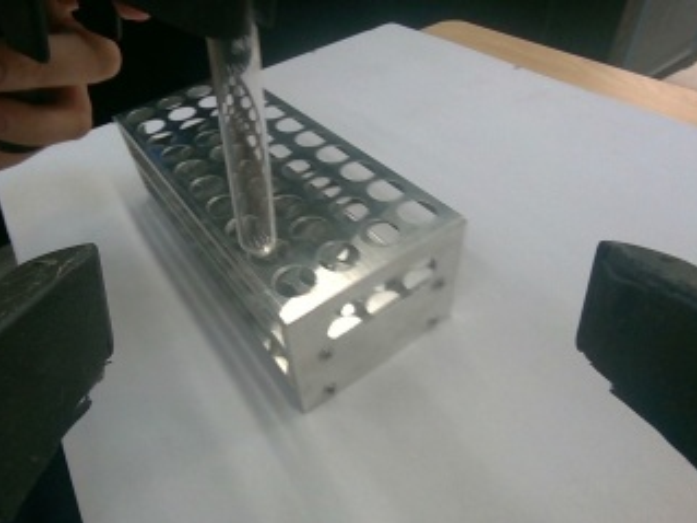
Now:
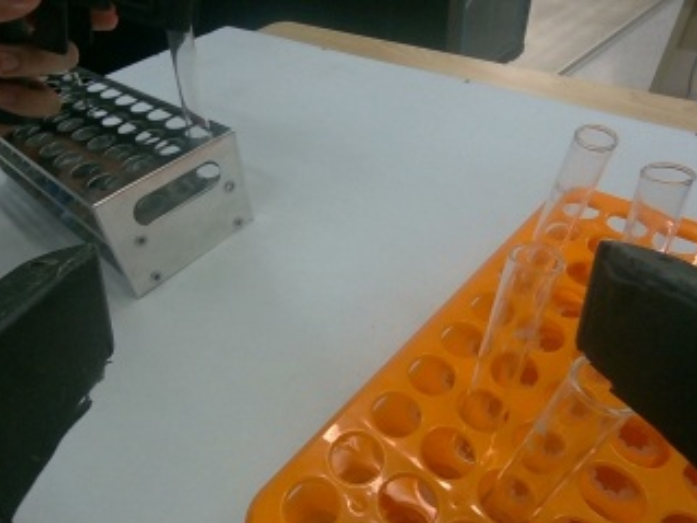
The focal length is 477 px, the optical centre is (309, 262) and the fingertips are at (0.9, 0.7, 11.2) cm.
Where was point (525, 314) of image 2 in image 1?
out of view
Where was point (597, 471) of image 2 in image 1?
out of view
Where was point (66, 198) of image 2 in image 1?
[226, 265]
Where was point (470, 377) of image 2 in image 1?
out of view
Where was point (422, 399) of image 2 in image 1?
out of view
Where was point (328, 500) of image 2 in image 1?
out of view
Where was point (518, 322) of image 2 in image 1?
out of view
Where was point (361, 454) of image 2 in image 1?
out of view
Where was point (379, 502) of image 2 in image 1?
out of view
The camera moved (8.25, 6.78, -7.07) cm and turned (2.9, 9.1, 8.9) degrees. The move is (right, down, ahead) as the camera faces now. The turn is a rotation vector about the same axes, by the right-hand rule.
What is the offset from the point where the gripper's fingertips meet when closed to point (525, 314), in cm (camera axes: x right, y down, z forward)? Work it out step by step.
In image 1: out of view, so can't triangulate
Depth ~ 14.1 cm
Right of the camera = (x - centre x) * depth / focal length = (525 - 309) * 14.1 / 477 = 6.4 cm
Down from the camera = (y - centre y) * depth / focal length = (314 - 262) * 14.1 / 477 = 1.5 cm
From the fingertips = (right, down, depth) - fingertips = (6.4, 1.5, 14.1) - (0.9, 0.7, 11.2) = (5.5, 0.8, 2.9) cm
Would closing now pinch that exact spot? no
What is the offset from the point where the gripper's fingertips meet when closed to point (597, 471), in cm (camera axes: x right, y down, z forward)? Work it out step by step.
In image 1: out of view, so can't triangulate
Depth ~ 15.5 cm
Right of the camera ~ 9.5 cm
Down from the camera ~ 6.9 cm
From the fingertips = (right, down, depth) - fingertips = (9.5, 6.9, 15.5) - (0.9, 0.7, 11.2) = (8.6, 6.2, 4.3) cm
Would closing now pinch that exact spot? no
